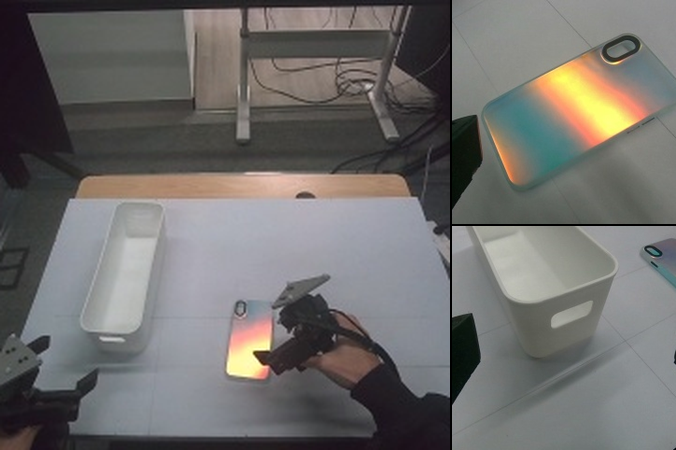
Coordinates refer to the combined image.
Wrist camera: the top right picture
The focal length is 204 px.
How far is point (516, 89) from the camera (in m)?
0.166
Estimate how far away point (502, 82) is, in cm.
18.1
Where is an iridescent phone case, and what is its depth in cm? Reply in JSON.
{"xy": [584, 107], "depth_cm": 15.6}
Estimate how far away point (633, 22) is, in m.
0.188
